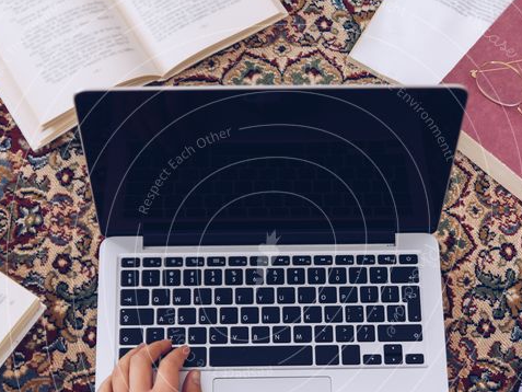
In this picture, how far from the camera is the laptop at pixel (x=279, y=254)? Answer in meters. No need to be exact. 0.77 meters.
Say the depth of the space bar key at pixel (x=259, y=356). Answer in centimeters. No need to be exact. 76 centimeters.
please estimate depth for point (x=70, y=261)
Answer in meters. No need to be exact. 0.80 meters.
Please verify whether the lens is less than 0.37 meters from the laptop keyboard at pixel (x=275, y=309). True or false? False.
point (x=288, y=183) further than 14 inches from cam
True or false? True.
